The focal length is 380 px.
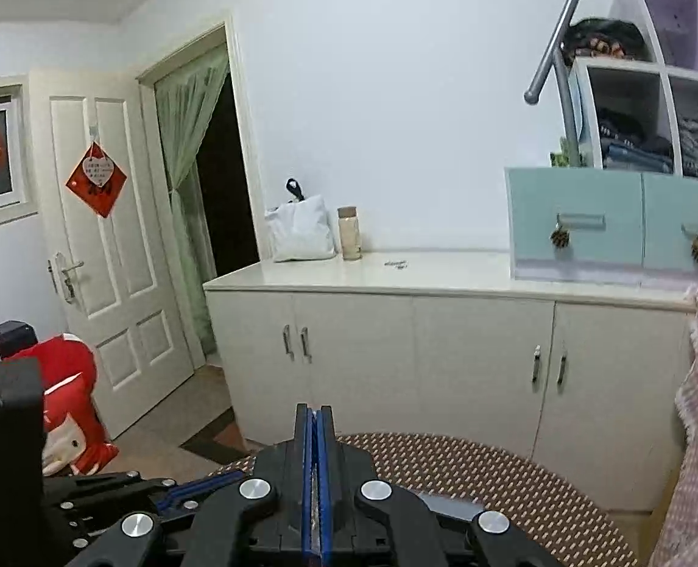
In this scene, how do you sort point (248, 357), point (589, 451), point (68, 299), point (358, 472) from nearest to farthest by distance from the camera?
point (358, 472) → point (589, 451) → point (248, 357) → point (68, 299)

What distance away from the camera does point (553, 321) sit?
2.644 ft

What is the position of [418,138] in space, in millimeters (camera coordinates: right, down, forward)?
(255, -524, 1285)

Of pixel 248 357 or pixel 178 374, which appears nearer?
pixel 248 357

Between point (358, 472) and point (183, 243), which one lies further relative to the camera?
point (183, 243)

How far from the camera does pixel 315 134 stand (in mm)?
1461

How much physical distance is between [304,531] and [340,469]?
0.019 metres

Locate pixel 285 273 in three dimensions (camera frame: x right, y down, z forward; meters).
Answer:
(-0.221, -0.038, 1.315)

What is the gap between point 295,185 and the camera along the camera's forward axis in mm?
1494

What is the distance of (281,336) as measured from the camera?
1.193m

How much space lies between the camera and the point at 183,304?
7.361 ft

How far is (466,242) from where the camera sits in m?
1.309

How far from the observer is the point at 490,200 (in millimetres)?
1232

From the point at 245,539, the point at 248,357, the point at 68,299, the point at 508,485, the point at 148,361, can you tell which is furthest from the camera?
the point at 148,361

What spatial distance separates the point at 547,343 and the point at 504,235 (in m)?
0.522

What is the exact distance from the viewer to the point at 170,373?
206.2 centimetres

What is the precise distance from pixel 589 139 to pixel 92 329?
211.0cm

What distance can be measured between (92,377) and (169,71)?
1917mm

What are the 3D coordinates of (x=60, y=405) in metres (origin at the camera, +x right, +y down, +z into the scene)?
(-0.751, 0.304, 0.741)

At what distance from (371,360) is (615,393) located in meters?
0.690

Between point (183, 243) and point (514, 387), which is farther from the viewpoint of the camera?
point (183, 243)

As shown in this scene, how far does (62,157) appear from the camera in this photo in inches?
54.21

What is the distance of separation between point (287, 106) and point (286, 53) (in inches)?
9.92
